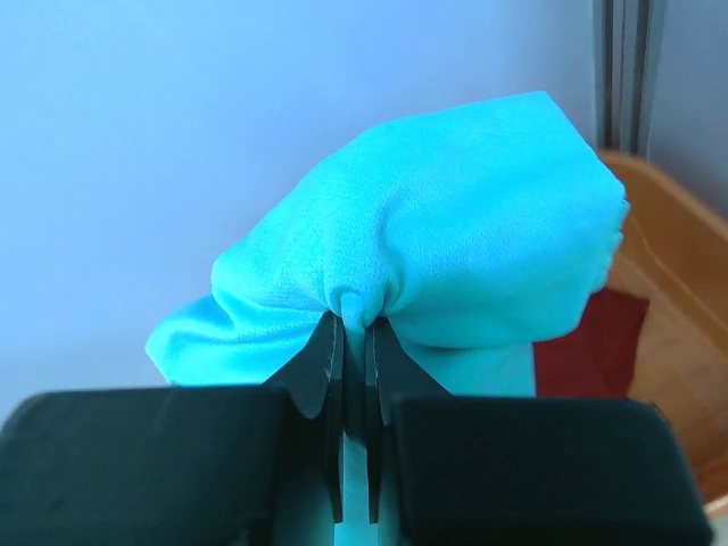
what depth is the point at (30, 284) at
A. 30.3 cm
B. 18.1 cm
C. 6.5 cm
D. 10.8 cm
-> A. 30.3 cm
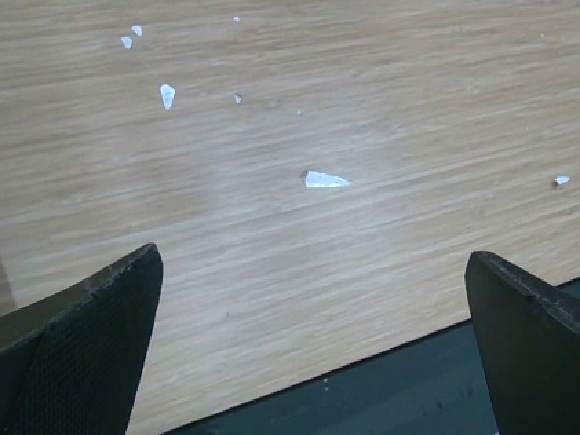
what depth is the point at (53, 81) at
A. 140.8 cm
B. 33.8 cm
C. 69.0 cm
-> B. 33.8 cm
